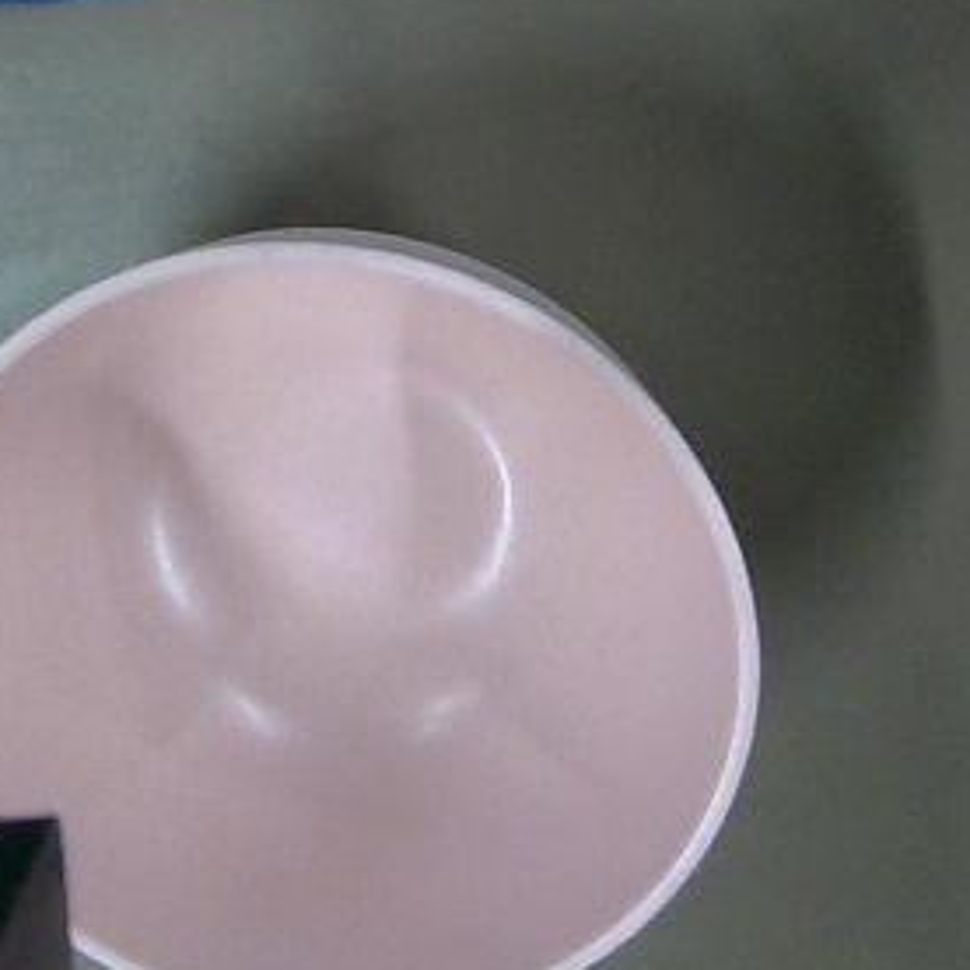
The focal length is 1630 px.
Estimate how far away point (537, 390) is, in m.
0.25
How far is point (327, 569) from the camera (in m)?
0.27
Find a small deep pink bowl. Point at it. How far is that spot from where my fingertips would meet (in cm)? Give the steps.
Where the fingertips would meet: pixel (552, 846), depth ≈ 16.0 cm
Small deep pink bowl: pixel (309, 572), depth ≈ 27.1 cm
Forward = object depth - fingertip depth = 27.1 - 16.0 = 11.1 cm
Right of the fingertips ≈ -3.2 cm
Down from the fingertips ≈ -0.6 cm
Straight-line distance = √(forward² + right² + down²) = √(11.1² + (-3.2)² + (-0.6)²) = 11.6 cm
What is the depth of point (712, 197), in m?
0.25
